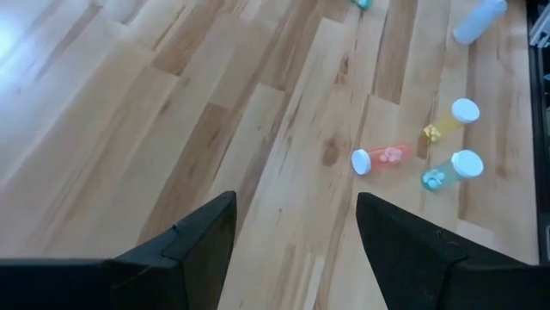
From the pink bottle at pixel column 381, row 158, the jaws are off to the left as seen in the photo.
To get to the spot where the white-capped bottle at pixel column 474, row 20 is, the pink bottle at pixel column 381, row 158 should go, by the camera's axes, 15 cm right, 19 cm up and 6 cm forward.
